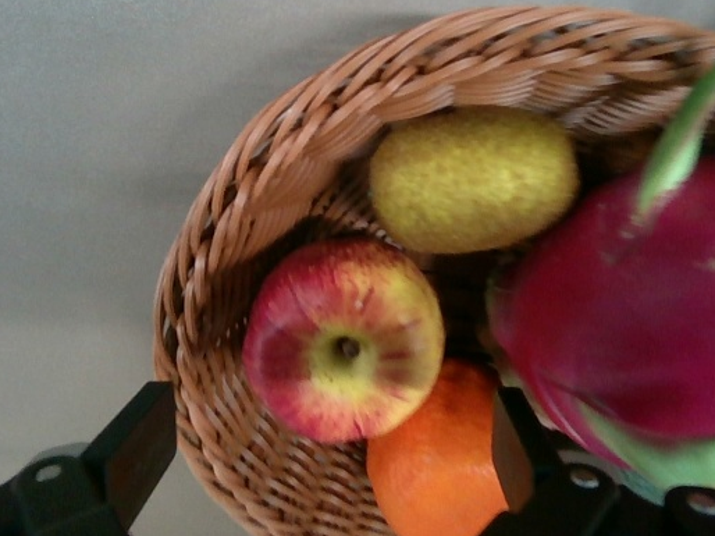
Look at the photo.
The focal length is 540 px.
The alignment correction needed for the yellow-green fruit at column 472, row 178 in the gripper frame is 41mm to the right and 73mm up.
Relative to my fingers, the orange fruit at column 441, row 474 is on my right.
Along the gripper's pointing direction, the orange fruit at column 441, row 474 lies ahead of the fingertips by 22mm.
Pointing the TCP at the orange fruit at column 441, row 474 means moving it in the image down.
